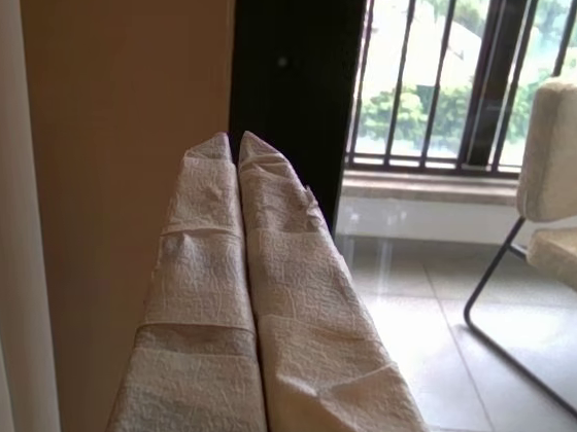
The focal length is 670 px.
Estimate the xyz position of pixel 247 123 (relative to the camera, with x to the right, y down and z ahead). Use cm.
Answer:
(-3.8, -8.2, 60.7)

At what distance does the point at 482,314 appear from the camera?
2186 mm

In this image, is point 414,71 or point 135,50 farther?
point 414,71

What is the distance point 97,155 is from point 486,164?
2.09 m

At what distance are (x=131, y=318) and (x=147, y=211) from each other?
0.365 ft

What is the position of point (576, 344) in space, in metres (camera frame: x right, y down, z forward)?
(0.830, 0.379, 2.117)

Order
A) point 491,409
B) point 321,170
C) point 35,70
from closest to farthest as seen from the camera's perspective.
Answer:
point 35,70
point 321,170
point 491,409

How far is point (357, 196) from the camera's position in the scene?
2.25 metres

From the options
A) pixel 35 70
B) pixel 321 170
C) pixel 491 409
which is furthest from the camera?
pixel 491 409

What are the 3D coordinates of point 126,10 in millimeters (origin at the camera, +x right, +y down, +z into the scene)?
(-118, -149, 471)

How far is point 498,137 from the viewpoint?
2.39 meters

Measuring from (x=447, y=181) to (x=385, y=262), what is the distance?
1.113ft

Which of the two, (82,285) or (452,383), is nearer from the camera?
(82,285)

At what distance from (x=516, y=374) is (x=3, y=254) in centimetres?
176.7

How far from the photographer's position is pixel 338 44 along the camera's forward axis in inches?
24.98

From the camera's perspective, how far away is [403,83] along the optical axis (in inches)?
88.19

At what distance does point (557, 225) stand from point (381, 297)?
54.1cm

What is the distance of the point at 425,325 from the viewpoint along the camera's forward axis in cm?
209.9

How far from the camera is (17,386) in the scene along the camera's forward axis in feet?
1.67

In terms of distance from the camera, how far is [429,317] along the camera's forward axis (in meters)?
2.13

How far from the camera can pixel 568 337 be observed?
2.14 m

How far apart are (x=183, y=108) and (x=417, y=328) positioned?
1.69 metres

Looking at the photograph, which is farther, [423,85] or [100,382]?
[423,85]
